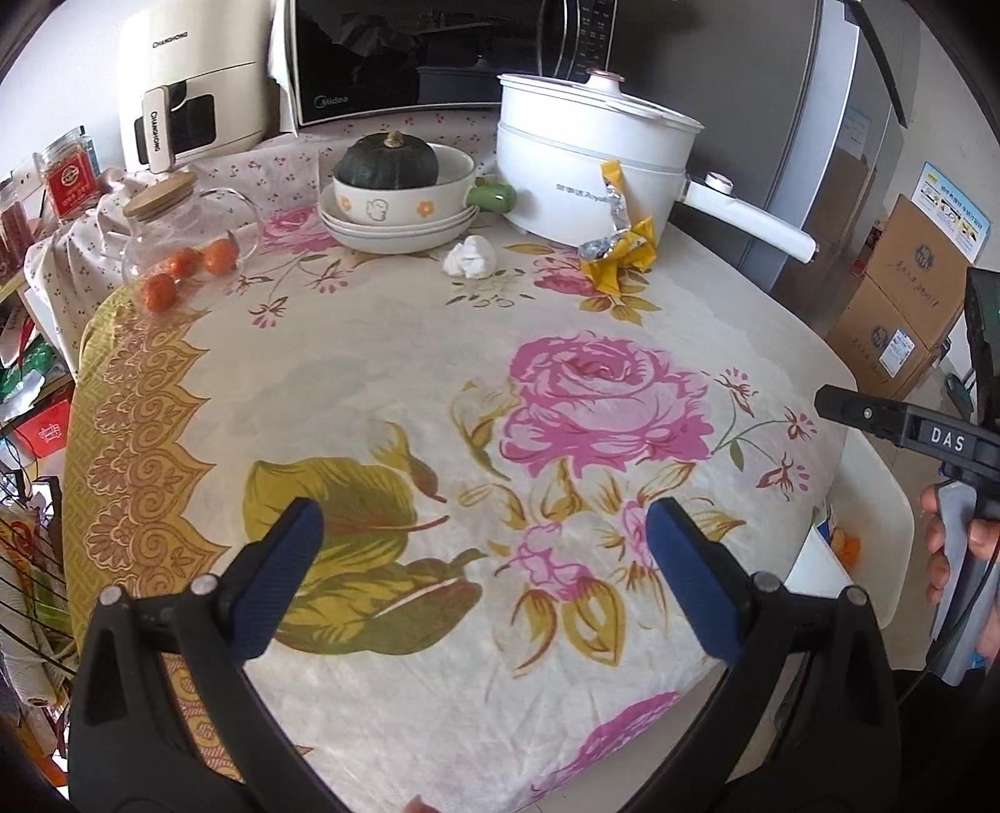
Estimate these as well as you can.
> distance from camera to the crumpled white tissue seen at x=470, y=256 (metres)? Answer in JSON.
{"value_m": 0.306}
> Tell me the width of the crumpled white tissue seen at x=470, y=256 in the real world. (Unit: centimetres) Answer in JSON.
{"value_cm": 4.3}
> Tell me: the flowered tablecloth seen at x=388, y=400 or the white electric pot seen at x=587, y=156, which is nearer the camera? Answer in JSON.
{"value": "flowered tablecloth"}
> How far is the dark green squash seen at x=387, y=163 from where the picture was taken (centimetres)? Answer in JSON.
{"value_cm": 29.9}
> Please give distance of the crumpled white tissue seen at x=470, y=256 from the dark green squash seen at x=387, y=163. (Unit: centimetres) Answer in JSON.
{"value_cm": 12.4}
